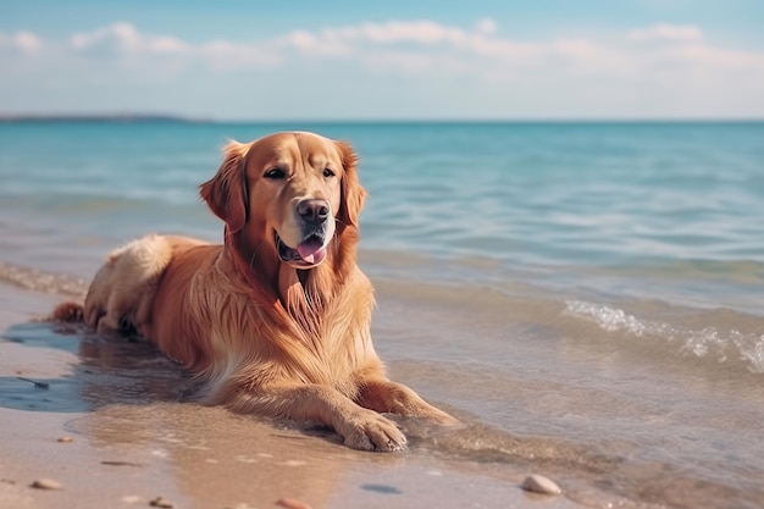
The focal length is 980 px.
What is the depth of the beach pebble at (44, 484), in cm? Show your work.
Opposite edges: (30, 484), (62, 486)
Real size ≈ 10.4 cm
Size in the image = √((62 - 30)² + (486 - 484)²) = 32 px
Distance = focal length · real size / size in the image = 980 · 10.4 / 32 = 318.5 cm
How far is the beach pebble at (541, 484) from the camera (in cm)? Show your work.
Opposite edges: (521, 483), (562, 492)
Real size ≈ 14.2 cm
Size in the image = √((562 - 521)² + (492 - 483)²) = 42 px
Distance = focal length · real size / size in the image = 980 · 14.2 / 42 = 331.3 cm
